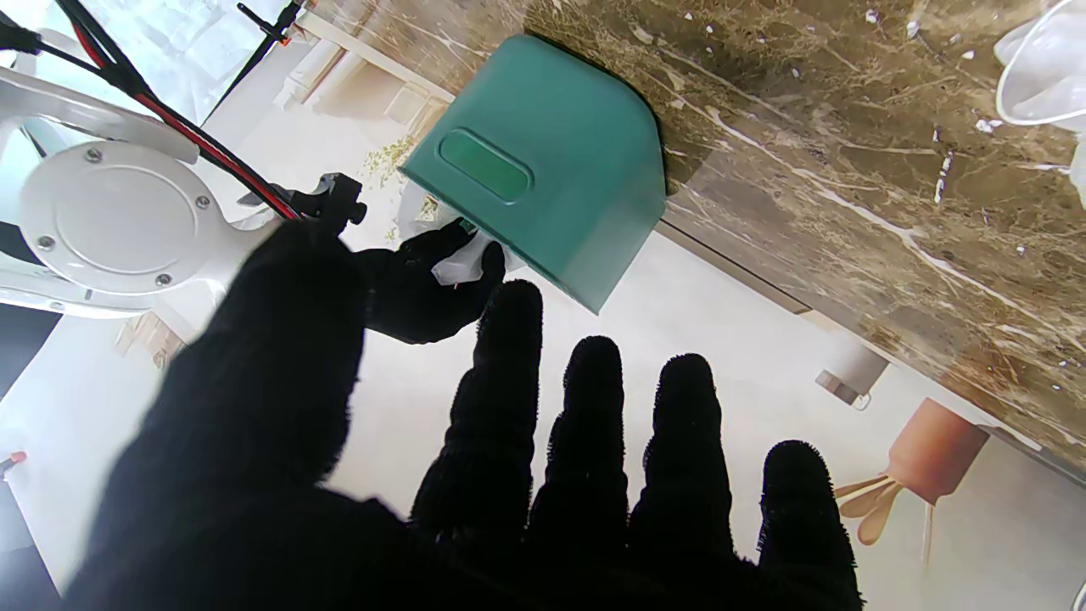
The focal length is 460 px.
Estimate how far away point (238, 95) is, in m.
1.04
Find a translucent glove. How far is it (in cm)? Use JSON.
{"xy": [1049, 64], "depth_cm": 13.5}
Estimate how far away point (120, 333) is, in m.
0.96
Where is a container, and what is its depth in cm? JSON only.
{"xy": [544, 165], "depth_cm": 32.0}
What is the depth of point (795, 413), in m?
0.56
